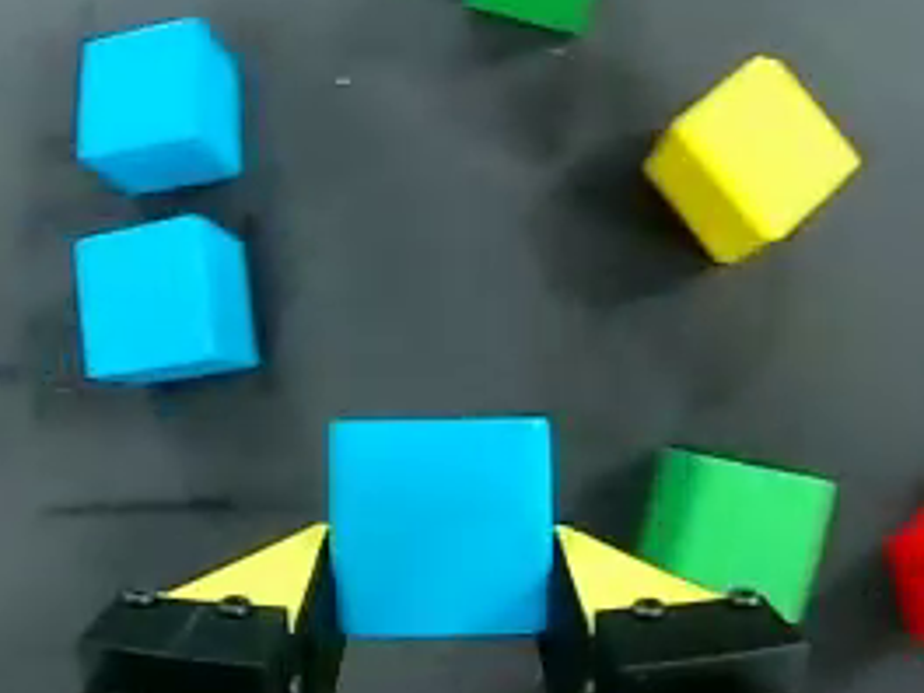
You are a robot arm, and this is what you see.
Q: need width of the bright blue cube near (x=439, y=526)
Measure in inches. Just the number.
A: 1.3
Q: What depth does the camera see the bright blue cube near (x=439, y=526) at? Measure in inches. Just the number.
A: 3.9
